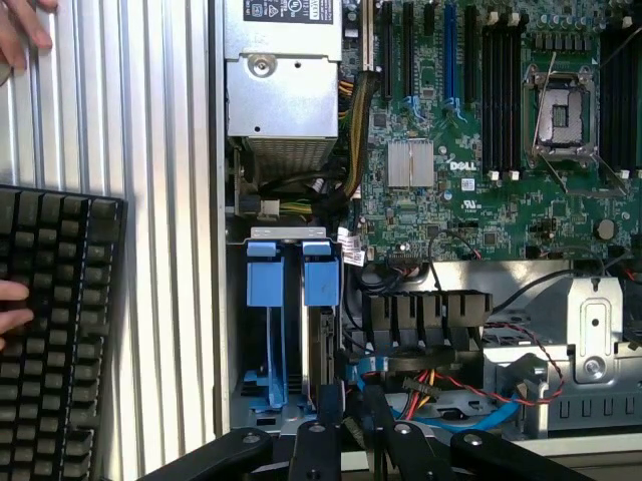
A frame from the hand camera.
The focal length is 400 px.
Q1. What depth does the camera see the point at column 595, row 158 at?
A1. The point at column 595, row 158 appears at a camera distance of 37.8cm.

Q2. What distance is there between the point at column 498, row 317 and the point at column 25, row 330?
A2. The vector from the point at column 498, row 317 to the point at column 25, row 330 has a length of 43.7cm.

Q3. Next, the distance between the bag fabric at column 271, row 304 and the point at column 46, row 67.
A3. The camera can't see the bag fabric from here.

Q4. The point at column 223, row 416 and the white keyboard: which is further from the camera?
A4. I can't find the white keyboard in this picture.

